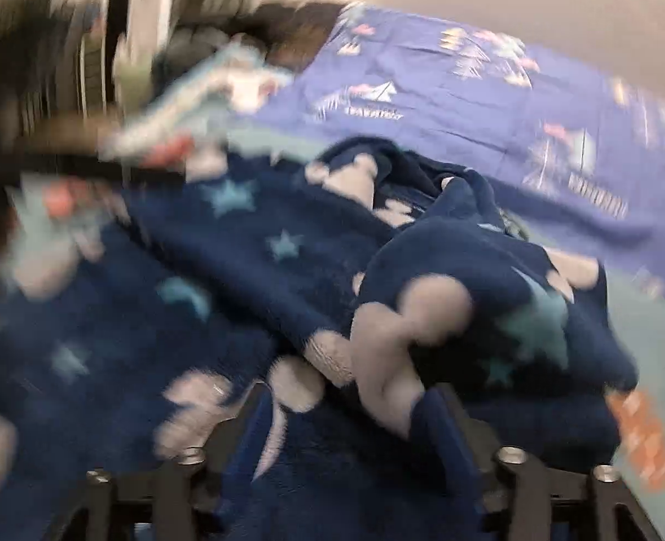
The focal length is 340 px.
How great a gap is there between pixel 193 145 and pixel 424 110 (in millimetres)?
565

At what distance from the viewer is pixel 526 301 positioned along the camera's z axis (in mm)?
111

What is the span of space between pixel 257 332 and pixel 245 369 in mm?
22

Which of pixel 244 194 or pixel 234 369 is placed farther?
pixel 244 194

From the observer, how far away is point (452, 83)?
83.5 cm

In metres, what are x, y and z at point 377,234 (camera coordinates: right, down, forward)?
(0.033, -0.027, 0.251)

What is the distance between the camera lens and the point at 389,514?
108 millimetres

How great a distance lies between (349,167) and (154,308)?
228 mm

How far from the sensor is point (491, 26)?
0.858 m

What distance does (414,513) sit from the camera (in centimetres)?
10.8

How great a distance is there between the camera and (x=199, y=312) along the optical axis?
0.179 meters

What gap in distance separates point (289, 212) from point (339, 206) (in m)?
0.039

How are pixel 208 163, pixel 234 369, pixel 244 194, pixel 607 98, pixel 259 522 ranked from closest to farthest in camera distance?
pixel 259 522
pixel 234 369
pixel 244 194
pixel 208 163
pixel 607 98

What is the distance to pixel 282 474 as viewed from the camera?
116mm

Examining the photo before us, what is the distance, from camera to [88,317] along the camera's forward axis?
0.543 ft

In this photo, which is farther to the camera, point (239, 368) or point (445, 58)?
point (445, 58)

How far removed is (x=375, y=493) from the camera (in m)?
0.115

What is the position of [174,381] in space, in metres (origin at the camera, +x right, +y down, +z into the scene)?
(-0.073, 0.049, 0.137)

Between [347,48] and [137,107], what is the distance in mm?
771

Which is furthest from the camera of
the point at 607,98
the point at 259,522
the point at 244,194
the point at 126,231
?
the point at 607,98

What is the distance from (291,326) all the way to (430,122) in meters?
0.734

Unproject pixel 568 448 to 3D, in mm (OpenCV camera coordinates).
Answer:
(98, 72, 102)

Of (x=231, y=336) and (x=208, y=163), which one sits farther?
(x=208, y=163)
